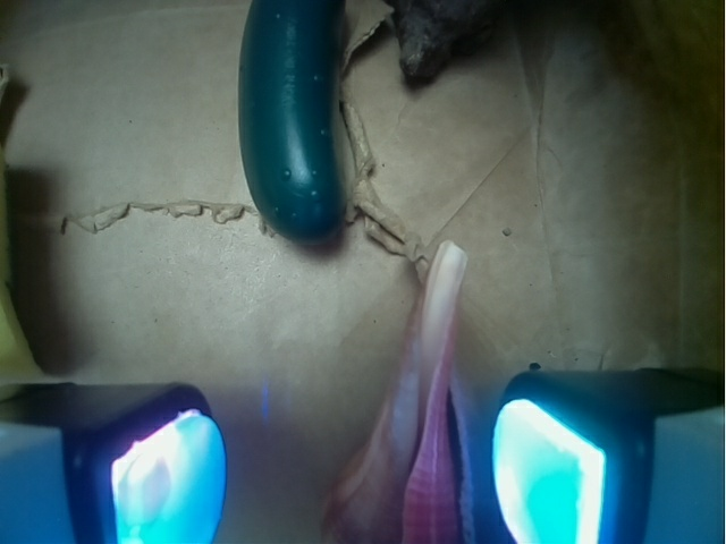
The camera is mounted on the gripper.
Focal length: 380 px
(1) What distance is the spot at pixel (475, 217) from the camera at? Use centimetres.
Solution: 10 centimetres
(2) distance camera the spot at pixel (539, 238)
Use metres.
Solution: 0.10 metres
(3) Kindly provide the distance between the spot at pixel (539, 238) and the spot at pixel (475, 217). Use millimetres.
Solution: 20 millimetres
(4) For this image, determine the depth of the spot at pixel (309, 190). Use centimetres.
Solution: 8 centimetres
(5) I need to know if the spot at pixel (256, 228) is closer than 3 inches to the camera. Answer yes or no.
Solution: no
